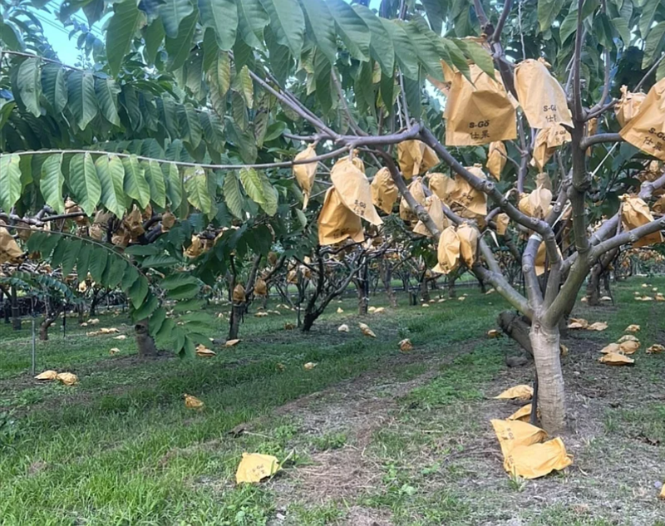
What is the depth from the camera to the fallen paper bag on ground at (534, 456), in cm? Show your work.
Edges: (504, 469), (570, 455)
True size across the line of sight ≈ 34.9 cm
Size in pixels = √((570 - 504)² + (469 - 455)²) = 67 px
Focal length ≈ 530 px
Distance from the camera = focal length × true size / size in pixels = 530 × 34.9 / 67 = 276.1 cm
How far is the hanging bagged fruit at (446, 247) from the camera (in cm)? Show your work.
Edges: (454, 226), (443, 274)
True size across the line of sight ≈ 25.6 cm
Size in pixels = √((454 - 443)² + (274 - 226)²) = 49 px
Distance from the camera = focal length × true size / size in pixels = 530 × 25.6 / 49 = 276.9 cm
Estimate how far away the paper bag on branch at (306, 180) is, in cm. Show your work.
Edges: (315, 142), (302, 209)
True size across the line of sight ≈ 31.8 cm
Size in pixels = √((315 - 302)² + (209 - 142)²) = 68 px
Distance from the camera = focal length × true size / size in pixels = 530 × 31.8 / 68 = 247.9 cm
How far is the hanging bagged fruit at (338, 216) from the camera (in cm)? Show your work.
Edges: (331, 186), (331, 245)
True size across the line of sight ≈ 25.5 cm
Size in pixels = 245 - 186 = 59 px
Distance from the camera = focal length × true size / size in pixels = 530 × 25.5 / 59 = 229.1 cm
